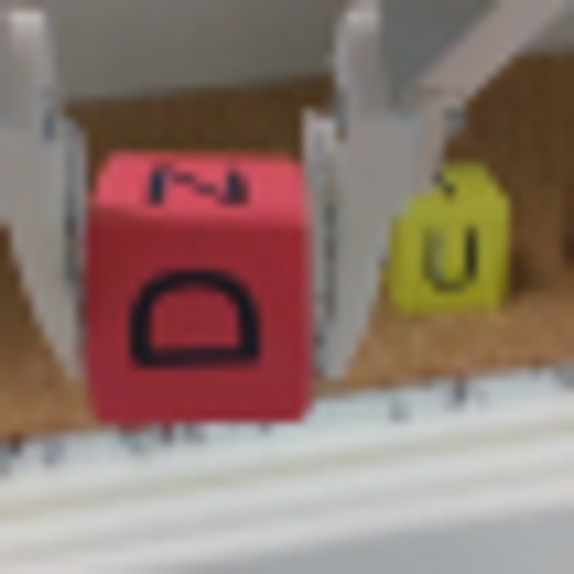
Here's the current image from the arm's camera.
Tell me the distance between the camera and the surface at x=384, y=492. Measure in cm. 29.2 cm
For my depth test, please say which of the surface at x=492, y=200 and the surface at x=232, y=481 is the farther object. the surface at x=492, y=200
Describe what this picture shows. A gripper's two pale jaws are on either side of a red lettered block on a brown, cork-like surface, with a smaller yellow lettered block behind to the right.
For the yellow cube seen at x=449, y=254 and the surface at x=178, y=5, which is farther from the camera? the surface at x=178, y=5
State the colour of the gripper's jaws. Pale grey or white
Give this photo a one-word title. Blocks
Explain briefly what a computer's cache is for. A cache keeps frequently used data close at hand so that it can be accessed more quickly.
